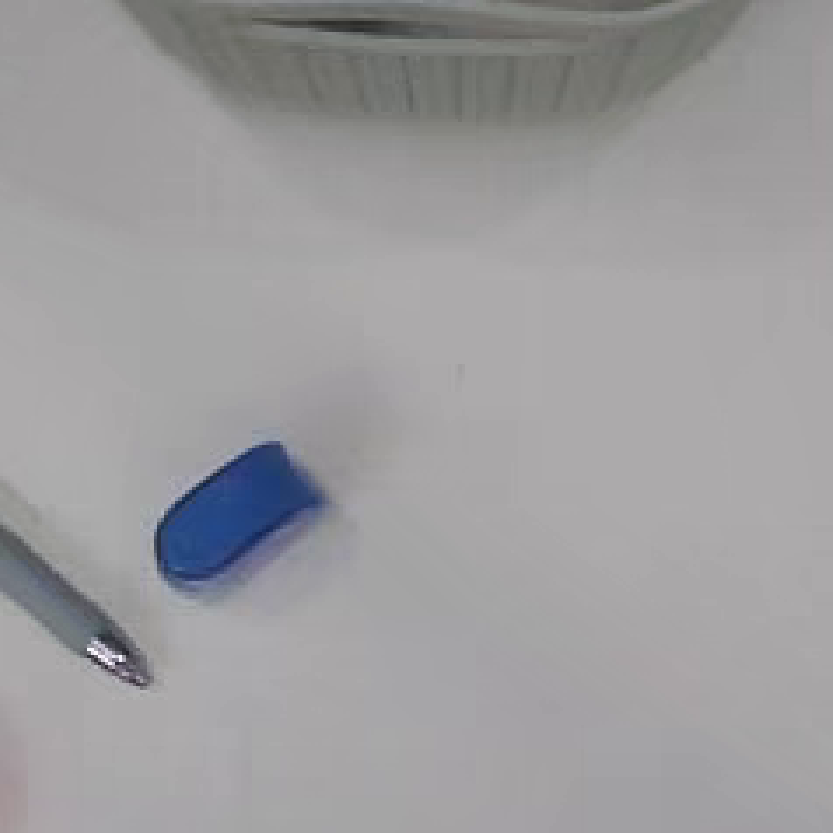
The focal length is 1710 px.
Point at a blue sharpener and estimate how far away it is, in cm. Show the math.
Position in the image: (225, 516)
Edges: (157, 566), (295, 470)
Apparent span = sqrt((295 - 157)**2 + (566 - 470)**2) = 168 px
Real span ~ 3.8 cm
Distance = focal length * real span / apparent span = 1710 * 3.8 / 168 = 38.7 cm
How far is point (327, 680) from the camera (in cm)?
40.6
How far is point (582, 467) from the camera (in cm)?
40.3
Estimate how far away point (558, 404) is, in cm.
40.4
